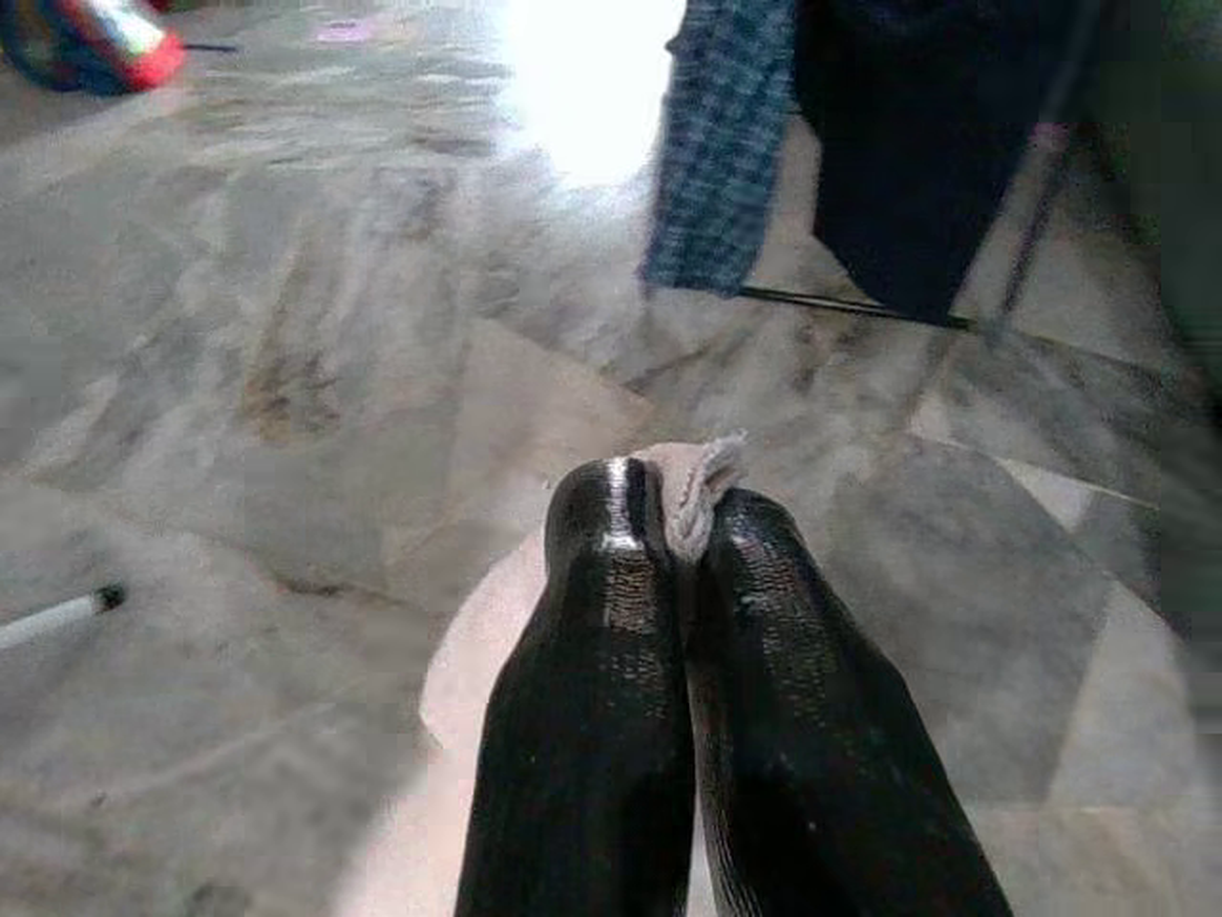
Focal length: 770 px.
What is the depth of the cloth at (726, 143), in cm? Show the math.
Physical size ≈ 8.7 cm
Edge pixels: (664, 135), (778, 150)
Size in pixels = sqrt((778 - 664)^2 + (150 - 135)^2) = 115 px
Distance = focal length * physical size / size in pixels = 770 * 8.7 / 115 = 58.3 cm
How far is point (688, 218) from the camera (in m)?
0.599
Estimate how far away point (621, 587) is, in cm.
6.6
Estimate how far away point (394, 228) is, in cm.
133.0
